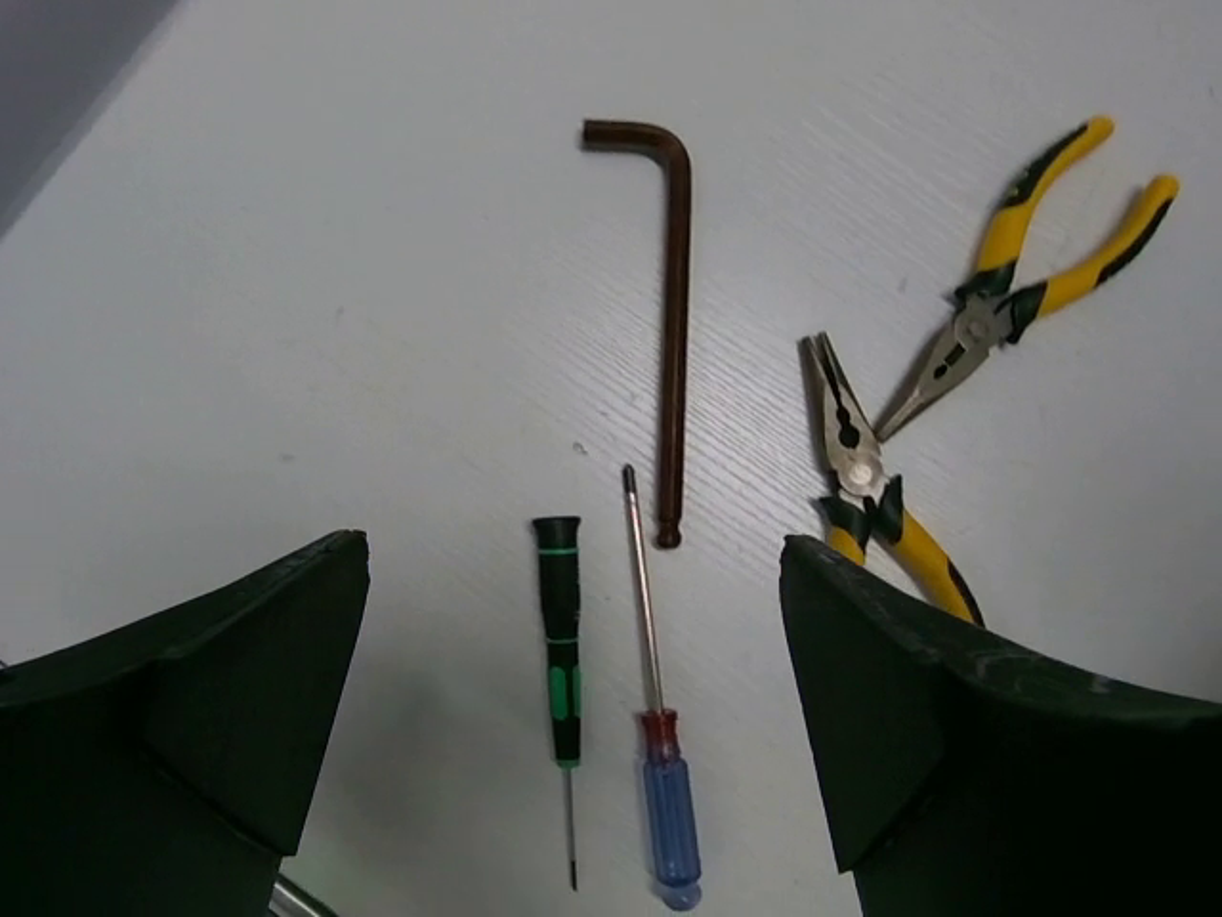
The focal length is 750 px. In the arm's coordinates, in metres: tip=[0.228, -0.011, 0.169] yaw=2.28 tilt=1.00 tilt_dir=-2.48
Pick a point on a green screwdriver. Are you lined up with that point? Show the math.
Green screwdriver: at (558, 530)
Where the gripper would land if lowered straight down: (558, 551)
Gap right in the image ≈ 0.000 m
Gap up in the image ≈ 0.008 m
Image right, in the arm's axes = (cos(yaw), sin(yaw)) = (cos(2.28), sin(2.28)) = (-0.651, 0.759)
Image up, in the arm's axes = (-sin(yaw), cos(yaw)) = (-0.759, -0.651)
Move = gap right × image right + gap up × image up = 0.000 × (-0.651, 0.759) + 0.008 × (-0.759, -0.651) = (-0.006, -0.005) m
Goal = tip + move = (0.228, -0.011) + (-0.006, -0.005) = (0.222, -0.016) m
Length of the move = √((-0.006)² + (-0.005)²) = 0.008 m
Lined up (within 0.02 m)? 0.008 < 0.02, so yes
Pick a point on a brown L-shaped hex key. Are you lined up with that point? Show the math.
Brown L-shaped hex key: at (652, 142)
Where the gripper would land if lowered straight down: (558, 551)
Gap right in the image ≈ 0.038 m
Gap up in the image ≈ 0.169 m
Image right, in the arm's axes = (cos(yaw), sin(yaw)) = (cos(2.28), sin(2.28)) = (-0.651, 0.759)
Image up, in the arm's axes = (-sin(yaw), cos(yaw)) = (-0.759, -0.651)
Move = gap right × image right + gap up × image up = 0.038 × (-0.651, 0.759) + 0.169 × (-0.759, -0.651) = (-0.153, -0.081) m
Goal = tip + move = (0.228, -0.011) + (-0.153, -0.081) = (0.075, -0.092) m
Length of the move = √((-0.153)² + (-0.081)²) = 0.173 m
Lined up (within 0.02 m)? 0.173 ≥ 0.02, so no
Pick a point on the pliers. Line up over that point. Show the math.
Pliers: at (863, 511)
Where the gripper would land if lowered straight down: (558, 551)
Gap right in the image ≈ 0.121 m
Gap up in the image ≈ 0.015 m
Image right, in the arm's axes = (cos(yaw), sin(yaw)) = (cos(2.28), sin(2.28)) = (-0.651, 0.759)
Image up, in the arm's axes = (-sin(yaw), cos(yaw)) = (-0.759, -0.651)
Move = gap right × image right + gap up × image up = 0.121 × (-0.651, 0.759) + 0.015 × (-0.759, -0.651) = (-0.090, 0.082) m
Goal = tip + move = (0.228, -0.011) + (-0.090, 0.082) = (0.138, 0.071) m
Length of the move = √((-0.090)² + 0.082²) = 0.122 m
Lined up already (within 0.02 m)? 0.122 ≥ 0.02, so no
